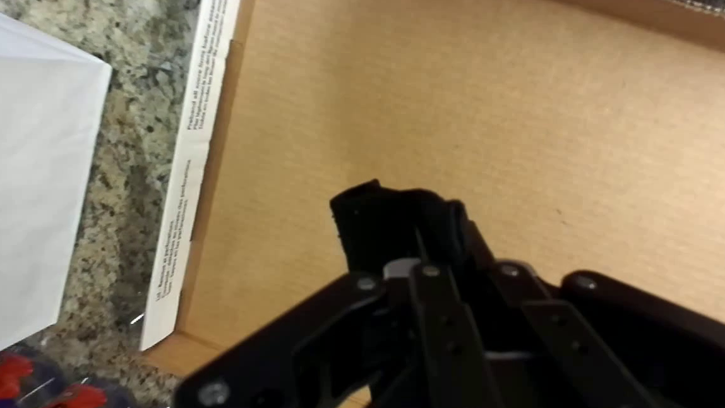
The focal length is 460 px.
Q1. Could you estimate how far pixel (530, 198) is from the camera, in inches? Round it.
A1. 12

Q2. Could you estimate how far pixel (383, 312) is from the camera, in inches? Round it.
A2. 5

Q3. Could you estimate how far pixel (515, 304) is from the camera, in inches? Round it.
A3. 4

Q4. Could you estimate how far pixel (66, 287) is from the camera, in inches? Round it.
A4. 15

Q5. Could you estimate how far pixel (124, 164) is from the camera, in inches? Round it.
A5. 14

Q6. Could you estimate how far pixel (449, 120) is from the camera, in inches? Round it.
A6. 12

